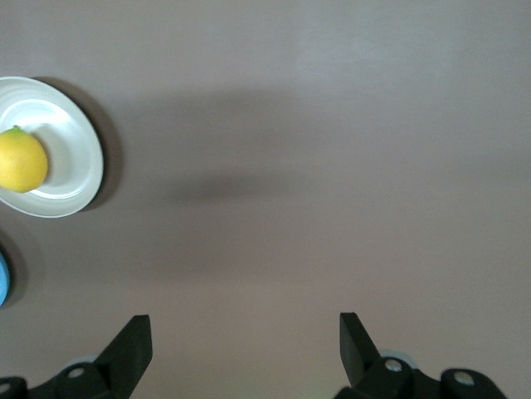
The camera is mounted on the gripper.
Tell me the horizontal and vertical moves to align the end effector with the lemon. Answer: Left by 309 millimeters / up by 89 millimeters
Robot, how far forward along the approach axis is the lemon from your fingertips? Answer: About 270 millimeters
